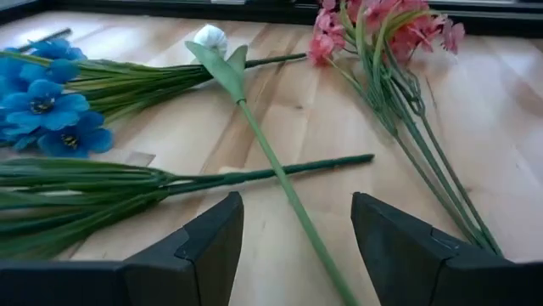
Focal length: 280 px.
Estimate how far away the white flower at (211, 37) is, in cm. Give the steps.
Real size ≈ 3.0 cm
Edge pixels: (198, 30), (227, 46)
Size in the image = √((227 - 198)² + (46 - 30)²) = 33 px
Depth = focal length × real size / size in the image = 280 × 3.0 / 33 = 25.5 cm
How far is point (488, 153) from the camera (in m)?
0.168
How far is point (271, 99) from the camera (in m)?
0.219
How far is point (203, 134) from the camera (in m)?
0.186
